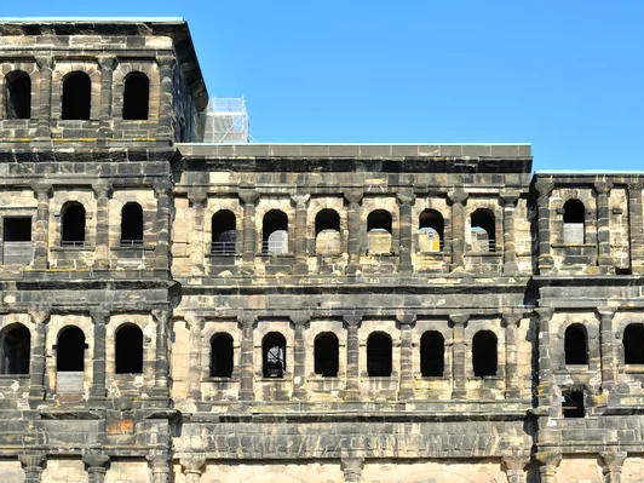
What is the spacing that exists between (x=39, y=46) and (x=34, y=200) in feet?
18.5

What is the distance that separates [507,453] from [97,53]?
20444mm

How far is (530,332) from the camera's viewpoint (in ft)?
168

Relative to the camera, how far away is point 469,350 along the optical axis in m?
51.2

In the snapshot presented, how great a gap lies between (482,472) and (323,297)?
8347mm

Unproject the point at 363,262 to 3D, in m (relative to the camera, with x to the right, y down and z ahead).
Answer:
(1.51, 0.74, 51.83)

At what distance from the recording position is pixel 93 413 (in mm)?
49167

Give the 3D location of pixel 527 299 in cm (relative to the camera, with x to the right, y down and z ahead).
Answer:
(736, 208, 5143)

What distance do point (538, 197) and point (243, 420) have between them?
13.3m

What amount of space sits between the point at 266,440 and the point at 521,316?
10.1 metres

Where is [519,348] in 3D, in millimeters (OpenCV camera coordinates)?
(7071, 3806, 51237)

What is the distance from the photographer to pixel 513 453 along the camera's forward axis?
50.3 m

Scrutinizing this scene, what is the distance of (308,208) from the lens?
171ft

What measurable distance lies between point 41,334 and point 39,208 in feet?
14.7

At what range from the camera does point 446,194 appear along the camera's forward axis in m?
52.3

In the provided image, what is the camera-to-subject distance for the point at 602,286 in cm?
5092

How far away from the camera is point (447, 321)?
2022 inches

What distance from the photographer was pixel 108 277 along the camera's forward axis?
5014 cm
